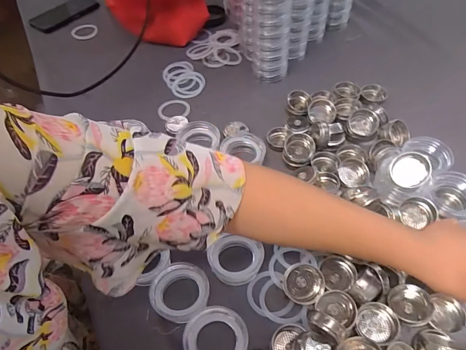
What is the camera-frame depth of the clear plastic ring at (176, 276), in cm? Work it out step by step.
Edges: (179, 262), (179, 324)
True size parallel to the image plane ≈ 7.4 cm
Size in the image = 324 - 262 = 62 px
Focal length ≈ 320 px
Distance from the camera = focal length * true size / size in the image = 320 * 7.4 / 62 = 38.2 cm
